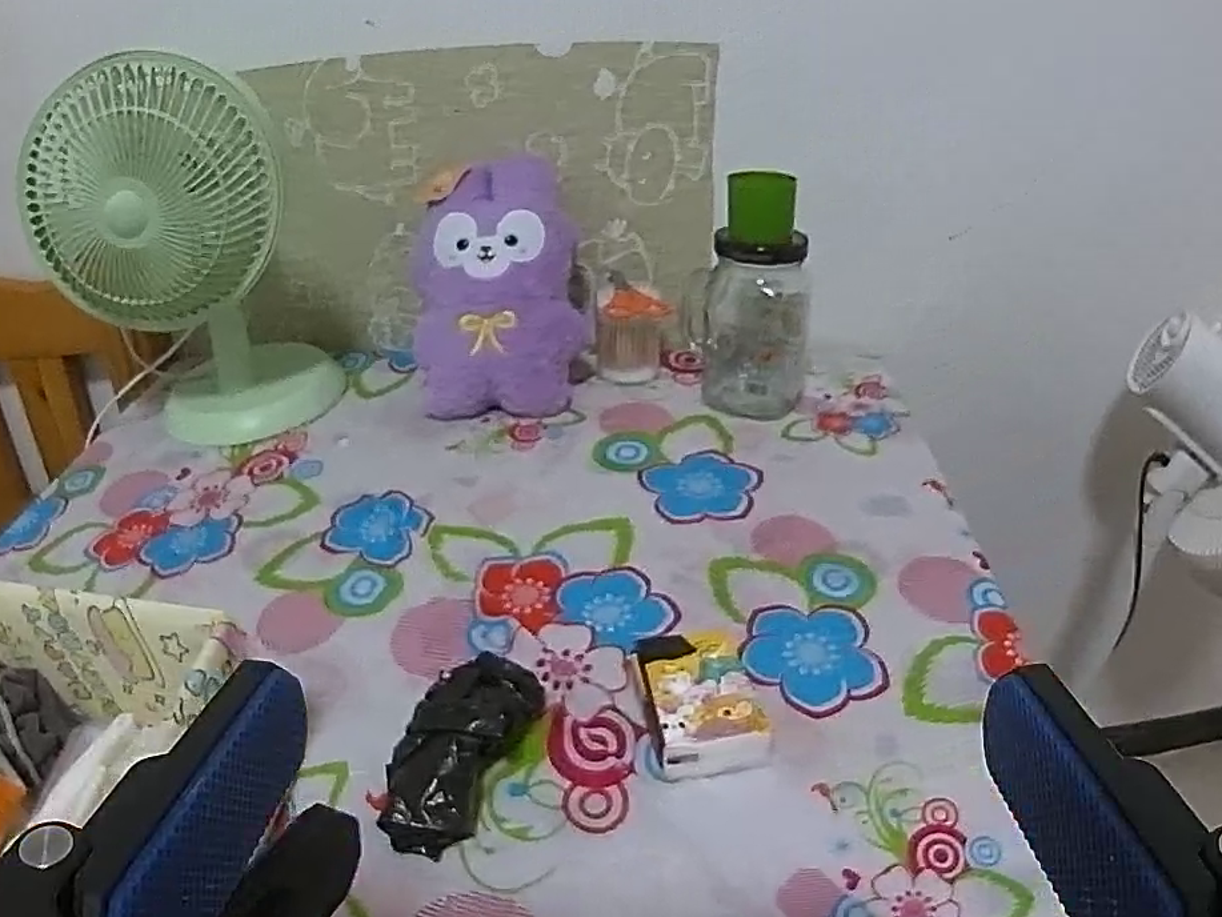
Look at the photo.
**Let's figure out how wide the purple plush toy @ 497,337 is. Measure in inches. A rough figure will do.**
5 in.

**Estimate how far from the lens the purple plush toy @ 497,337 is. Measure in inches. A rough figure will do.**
25 in.

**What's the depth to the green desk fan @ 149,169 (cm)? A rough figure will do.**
47 cm.

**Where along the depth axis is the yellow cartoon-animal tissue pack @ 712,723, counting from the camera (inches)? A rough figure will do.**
14 in.

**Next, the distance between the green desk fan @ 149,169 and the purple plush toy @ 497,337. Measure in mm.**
294 mm.

